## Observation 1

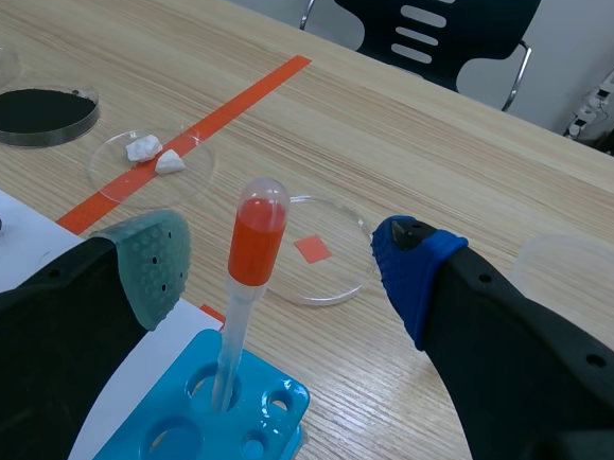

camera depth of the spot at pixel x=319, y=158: 0.359m.
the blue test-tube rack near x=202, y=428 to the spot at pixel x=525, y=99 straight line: 1.812m.
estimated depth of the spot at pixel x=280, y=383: 0.156m.
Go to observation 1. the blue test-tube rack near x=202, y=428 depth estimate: 0.142m.
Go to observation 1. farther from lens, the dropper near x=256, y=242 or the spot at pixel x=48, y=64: The spot at pixel x=48, y=64.
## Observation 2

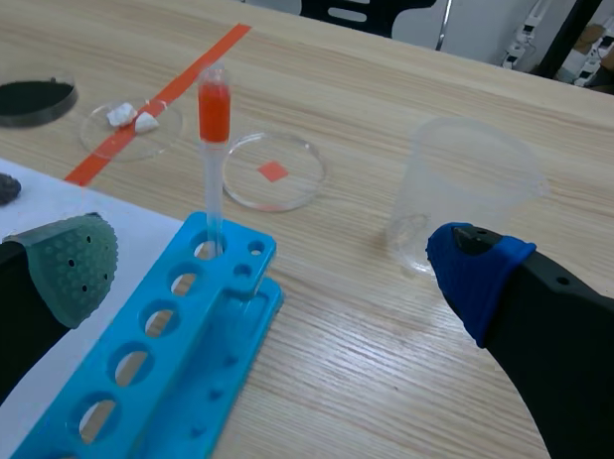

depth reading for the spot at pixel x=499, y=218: 0.226m.
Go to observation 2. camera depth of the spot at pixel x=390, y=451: 0.215m.
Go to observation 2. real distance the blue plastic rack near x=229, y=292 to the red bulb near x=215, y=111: 0.087m.
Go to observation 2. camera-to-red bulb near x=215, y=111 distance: 0.146m.
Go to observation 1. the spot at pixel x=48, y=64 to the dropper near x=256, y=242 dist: 0.400m.
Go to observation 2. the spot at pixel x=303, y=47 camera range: 0.481m.
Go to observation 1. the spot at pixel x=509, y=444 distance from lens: 0.082m.
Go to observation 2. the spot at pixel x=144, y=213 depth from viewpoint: 0.300m.
